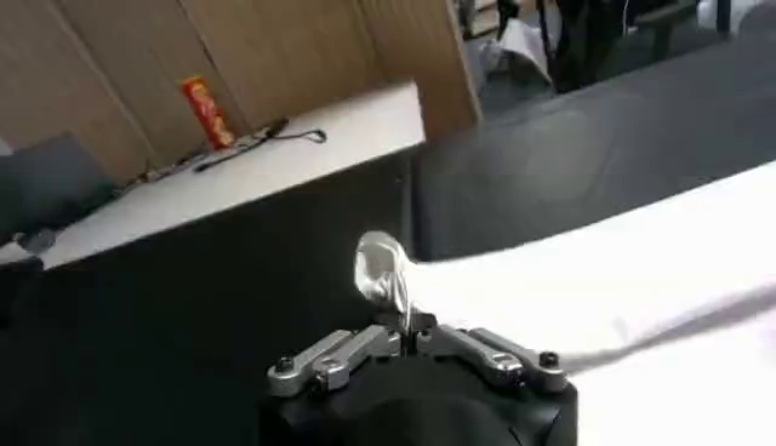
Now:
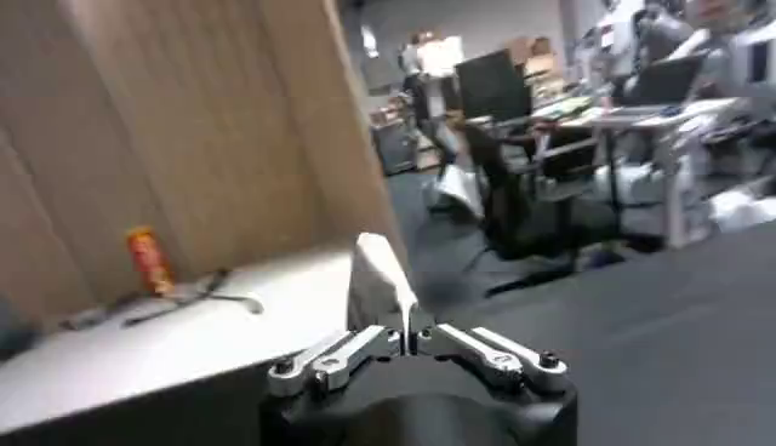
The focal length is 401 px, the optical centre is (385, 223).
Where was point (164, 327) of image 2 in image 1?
[231, 167]
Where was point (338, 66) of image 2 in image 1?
out of view
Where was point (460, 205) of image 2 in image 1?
[522, 64]
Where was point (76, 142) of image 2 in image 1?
out of view
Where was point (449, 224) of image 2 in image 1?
[509, 87]
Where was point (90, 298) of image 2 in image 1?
[157, 158]
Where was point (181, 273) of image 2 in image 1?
[240, 128]
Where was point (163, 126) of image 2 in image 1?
out of view
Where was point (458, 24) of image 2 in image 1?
out of view
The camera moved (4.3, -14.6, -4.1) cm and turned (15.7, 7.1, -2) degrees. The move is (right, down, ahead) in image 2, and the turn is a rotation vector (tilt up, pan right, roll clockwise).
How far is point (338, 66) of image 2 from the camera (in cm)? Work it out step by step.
Same point in image 1: out of view, so can't triangulate
Depth by eye ≈ 97.6 cm
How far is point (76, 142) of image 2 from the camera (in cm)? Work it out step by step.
Same point in image 1: out of view, so can't triangulate
Depth by eye ≈ 135.2 cm
